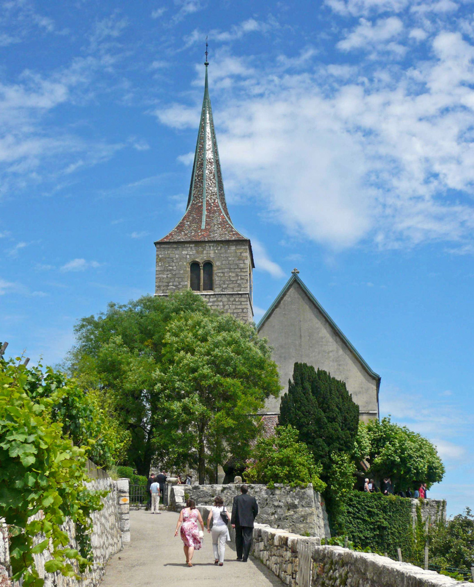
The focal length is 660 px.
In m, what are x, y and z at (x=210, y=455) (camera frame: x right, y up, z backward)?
(-1.09, -6.70, -27.12)

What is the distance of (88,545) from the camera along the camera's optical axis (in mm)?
7590

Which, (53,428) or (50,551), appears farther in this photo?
(50,551)

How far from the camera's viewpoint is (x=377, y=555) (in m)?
5.94

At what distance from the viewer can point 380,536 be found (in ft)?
84.9

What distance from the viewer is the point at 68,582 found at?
21.0 feet

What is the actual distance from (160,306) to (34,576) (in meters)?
30.4

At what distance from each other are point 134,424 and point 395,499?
12238 millimetres

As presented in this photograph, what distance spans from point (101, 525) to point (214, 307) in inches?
1202

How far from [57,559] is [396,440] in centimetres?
2671

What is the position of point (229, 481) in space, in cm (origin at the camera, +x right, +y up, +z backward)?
(-36, -876, -3048)

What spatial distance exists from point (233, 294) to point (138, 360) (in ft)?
39.0

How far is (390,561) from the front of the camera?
5.38 m

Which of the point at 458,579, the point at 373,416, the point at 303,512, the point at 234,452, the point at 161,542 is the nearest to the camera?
the point at 458,579

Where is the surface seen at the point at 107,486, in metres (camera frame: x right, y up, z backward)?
(-2.19, -3.28, -11.12)

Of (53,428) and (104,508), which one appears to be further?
(104,508)

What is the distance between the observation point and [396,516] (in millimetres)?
26703

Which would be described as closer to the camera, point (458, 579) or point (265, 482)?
point (458, 579)

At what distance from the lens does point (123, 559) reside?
11.4 m

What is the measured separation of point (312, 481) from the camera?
23.9 meters

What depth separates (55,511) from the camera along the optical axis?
3678 millimetres

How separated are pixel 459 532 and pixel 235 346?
448 inches

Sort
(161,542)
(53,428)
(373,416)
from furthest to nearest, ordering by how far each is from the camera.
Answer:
(373,416) → (161,542) → (53,428)
